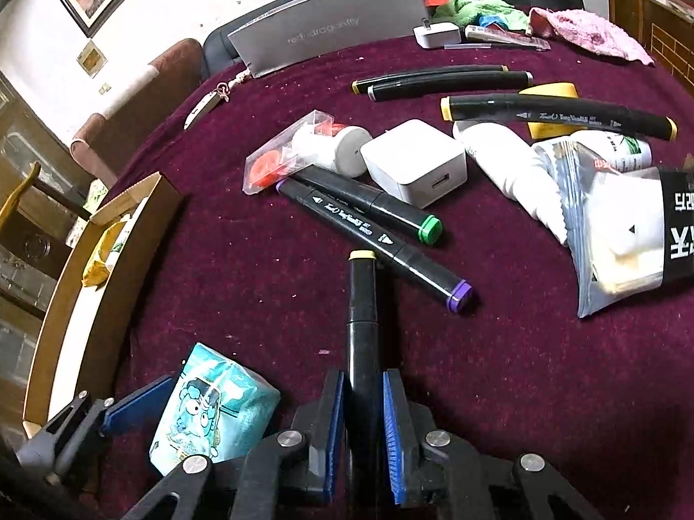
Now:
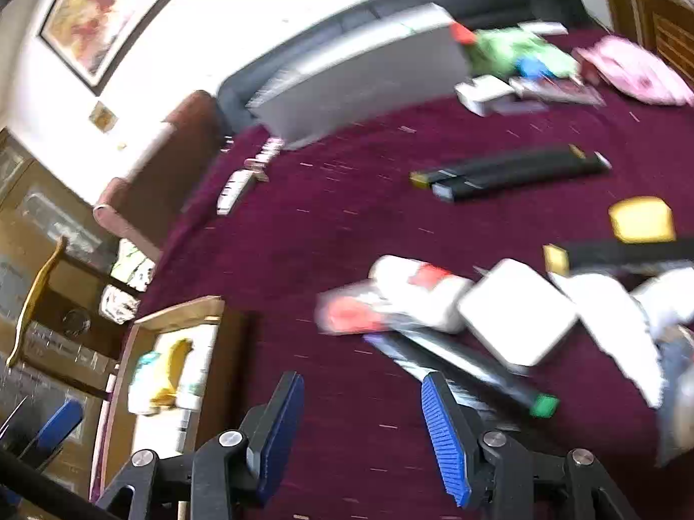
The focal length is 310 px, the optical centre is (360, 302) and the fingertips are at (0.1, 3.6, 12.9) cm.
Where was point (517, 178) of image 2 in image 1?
[442, 82]
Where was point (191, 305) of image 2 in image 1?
[138, 186]
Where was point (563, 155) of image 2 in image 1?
[490, 69]
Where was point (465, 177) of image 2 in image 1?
[394, 80]
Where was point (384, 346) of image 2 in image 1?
[288, 188]
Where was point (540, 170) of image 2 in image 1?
[464, 75]
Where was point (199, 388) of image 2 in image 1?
[120, 245]
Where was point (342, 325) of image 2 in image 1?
[256, 178]
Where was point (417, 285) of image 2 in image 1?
[322, 133]
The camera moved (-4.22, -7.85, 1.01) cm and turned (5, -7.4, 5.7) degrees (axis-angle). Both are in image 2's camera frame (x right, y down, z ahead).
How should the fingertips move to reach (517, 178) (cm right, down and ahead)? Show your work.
Match in image 1: (442, 82)
Lens distortion: too large to triangulate
Estimated depth: about 20.0 cm
Right of the camera: about 11.9 cm
Down from the camera: about -9.4 cm
Offset = (right, down, depth) - fingertips = (11.9, -9.4, 20.0) - (0.1, 3.6, 12.9) = (11.8, -13.0, 7.1) cm
Is that point where the fingertips would close? no
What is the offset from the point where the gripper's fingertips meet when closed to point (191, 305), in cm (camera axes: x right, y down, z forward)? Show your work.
Match in image 1: (138, 186)
Lens distortion: too large to triangulate
Estimated depth: about 27.7 cm
Right of the camera: about -16.9 cm
Down from the camera: about 0.3 cm
Offset = (right, down, depth) - fingertips = (-16.9, 0.3, 27.7) - (0.1, 3.6, 12.9) = (-17.0, -3.3, 14.8) cm
Is that point where the fingertips would close? no
